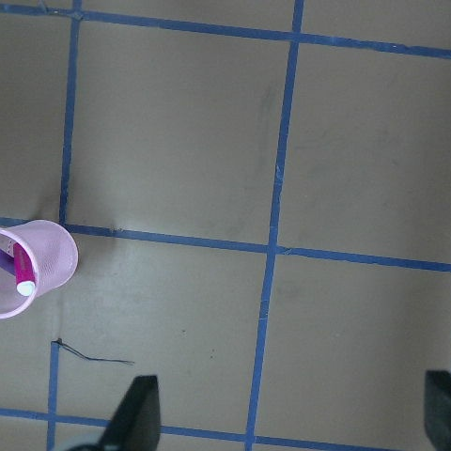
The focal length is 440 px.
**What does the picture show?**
A pale pink cup lying on its side with marker-like items inside, on a grey surface marked with a grid of blue lines, with dark gripper tips at the bottom edge.

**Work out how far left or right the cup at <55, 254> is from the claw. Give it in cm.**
Left 22.4 cm.

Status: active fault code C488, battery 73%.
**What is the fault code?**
C488

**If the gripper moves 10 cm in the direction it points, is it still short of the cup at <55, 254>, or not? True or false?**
True.

